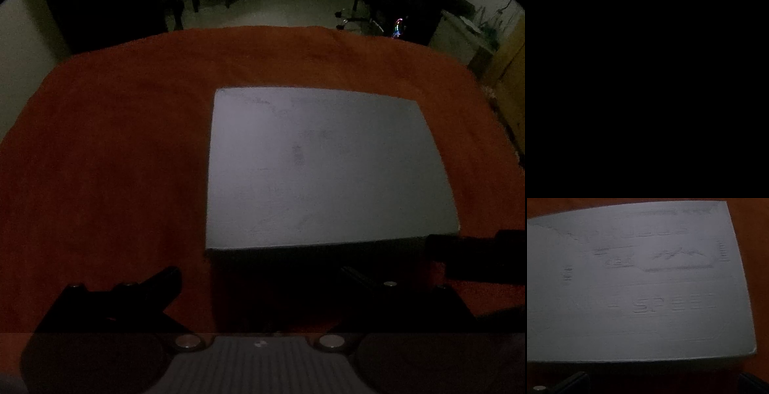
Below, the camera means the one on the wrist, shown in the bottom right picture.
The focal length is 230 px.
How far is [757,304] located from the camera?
1.132 ft

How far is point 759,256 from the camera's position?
0.387 meters

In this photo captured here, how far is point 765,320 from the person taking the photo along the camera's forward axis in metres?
0.332

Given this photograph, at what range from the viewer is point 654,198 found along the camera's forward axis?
1.555 ft
